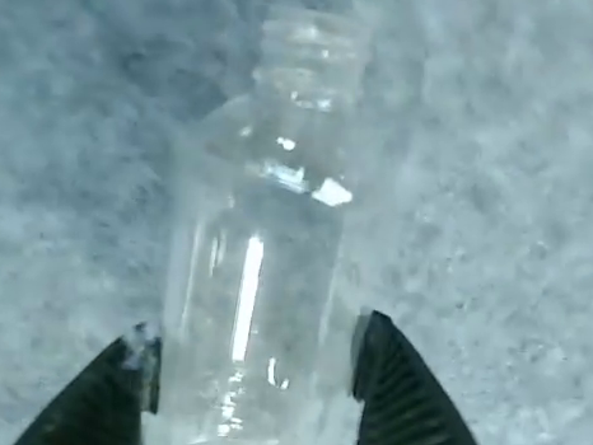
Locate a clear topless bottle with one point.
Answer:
[265, 254]

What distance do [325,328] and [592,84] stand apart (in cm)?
7.7

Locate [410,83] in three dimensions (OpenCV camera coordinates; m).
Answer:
(0.023, -0.029, 0.120)

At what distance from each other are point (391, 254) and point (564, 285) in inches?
1.69

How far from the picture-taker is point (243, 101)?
11.7 centimetres

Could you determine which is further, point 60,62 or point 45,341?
point 45,341

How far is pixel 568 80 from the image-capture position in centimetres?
12.2

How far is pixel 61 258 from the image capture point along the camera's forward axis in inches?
5.08

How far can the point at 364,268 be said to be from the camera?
13.3 centimetres

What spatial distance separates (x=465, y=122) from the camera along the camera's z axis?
0.124 metres

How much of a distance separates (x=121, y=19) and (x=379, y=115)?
55mm

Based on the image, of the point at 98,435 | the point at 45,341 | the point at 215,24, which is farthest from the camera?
the point at 45,341

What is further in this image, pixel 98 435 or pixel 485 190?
pixel 485 190

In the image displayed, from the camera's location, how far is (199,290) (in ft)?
0.410

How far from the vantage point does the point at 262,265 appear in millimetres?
123

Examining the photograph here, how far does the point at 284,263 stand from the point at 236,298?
0.043 ft

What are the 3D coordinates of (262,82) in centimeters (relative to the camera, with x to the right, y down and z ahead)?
(-0.7, -2.9, 11.7)

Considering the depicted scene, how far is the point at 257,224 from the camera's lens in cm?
12.0
